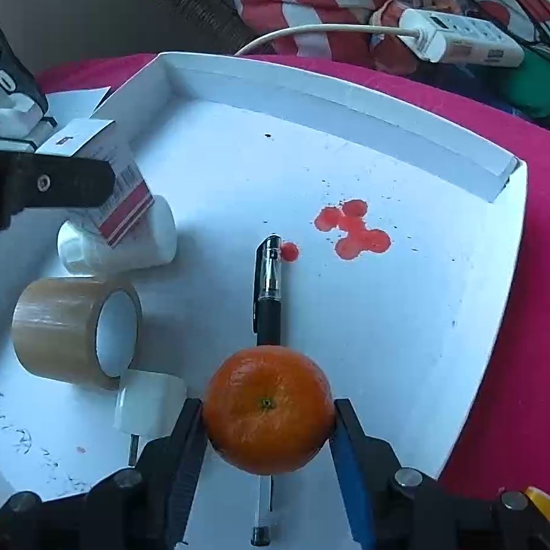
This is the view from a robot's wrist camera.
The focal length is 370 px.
Prompt: Find the depth of the white bottle at (149, 243).
Response: approximately 16.4 centimeters

Prompt: Find the depth of the orange at (269, 405).
Response: approximately 9.8 centimeters

Prompt: The orange at (269, 405) — how wide is it in reality?
Response: approximately 3.7 centimeters

